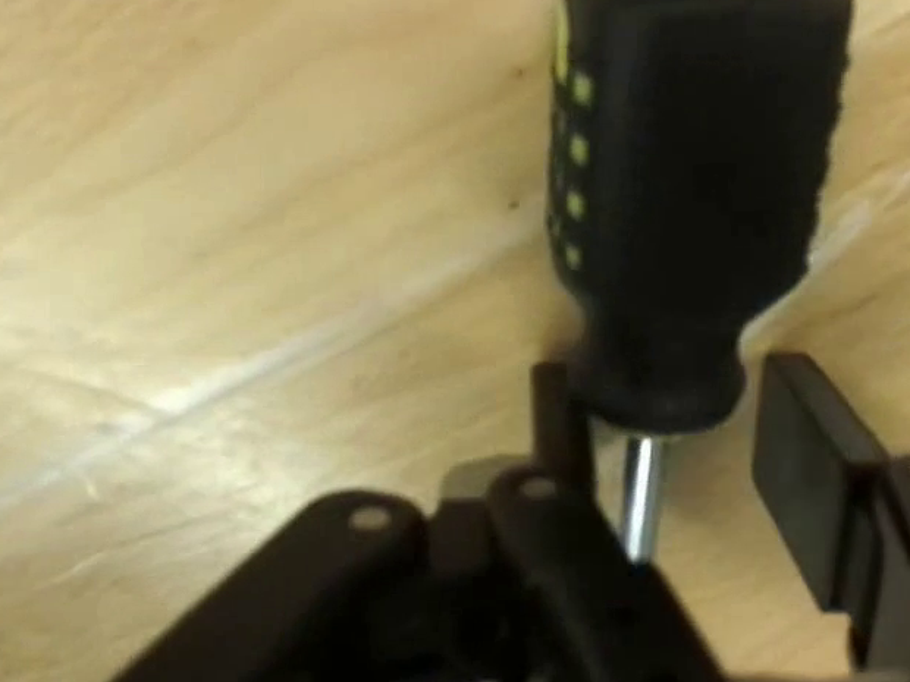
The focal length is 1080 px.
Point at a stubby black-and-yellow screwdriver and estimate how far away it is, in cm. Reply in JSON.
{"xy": [705, 9], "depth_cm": 12.7}
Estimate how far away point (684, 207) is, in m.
0.140
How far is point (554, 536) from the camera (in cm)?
11.1
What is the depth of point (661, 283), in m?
0.145
